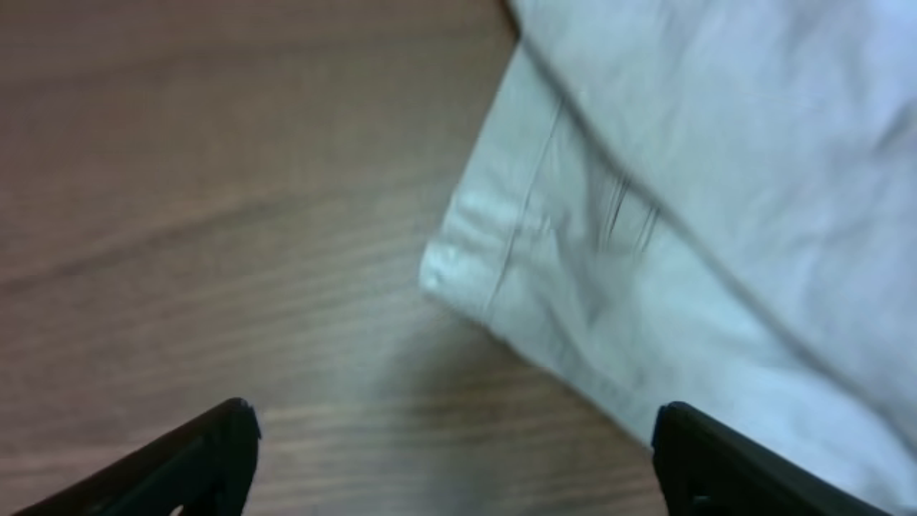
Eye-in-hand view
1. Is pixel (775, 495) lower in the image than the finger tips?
Yes.
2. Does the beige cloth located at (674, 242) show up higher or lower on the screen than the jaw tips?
Higher.
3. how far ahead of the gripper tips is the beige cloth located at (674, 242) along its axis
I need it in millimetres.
~109 mm.
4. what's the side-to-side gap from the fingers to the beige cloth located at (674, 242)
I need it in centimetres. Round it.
9 cm right.
